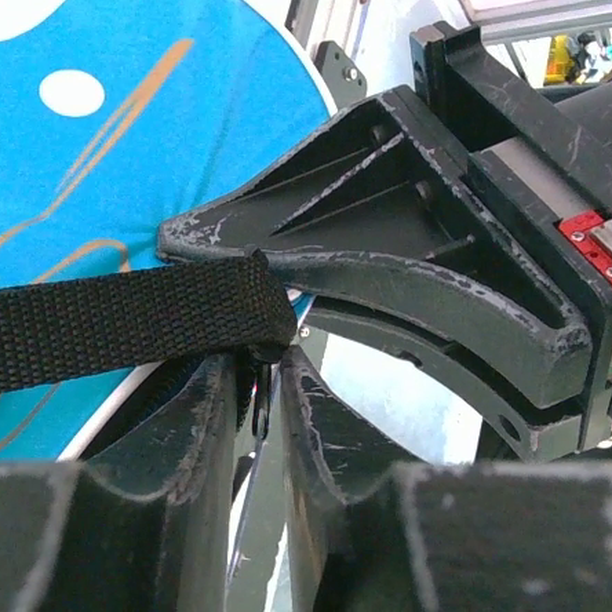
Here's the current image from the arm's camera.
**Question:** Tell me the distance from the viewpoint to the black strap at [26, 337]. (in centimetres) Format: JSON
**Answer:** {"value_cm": 11.1}

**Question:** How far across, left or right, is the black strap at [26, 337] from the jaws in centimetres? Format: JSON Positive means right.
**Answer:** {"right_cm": -4.3}

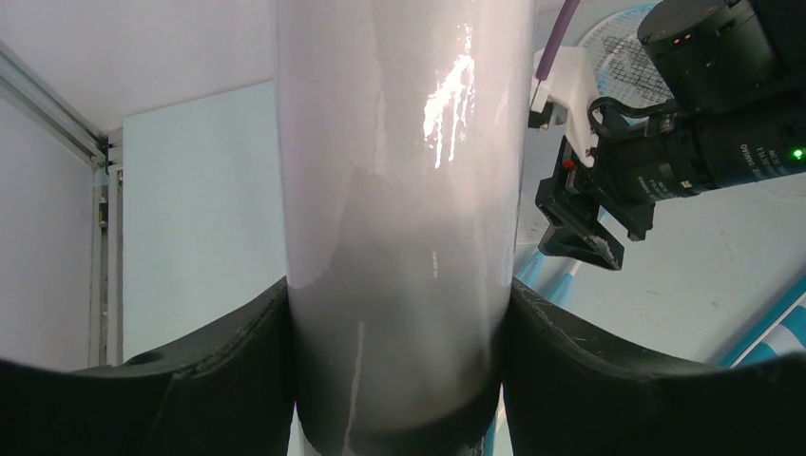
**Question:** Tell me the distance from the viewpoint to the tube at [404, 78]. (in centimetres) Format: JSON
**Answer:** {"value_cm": 7.7}

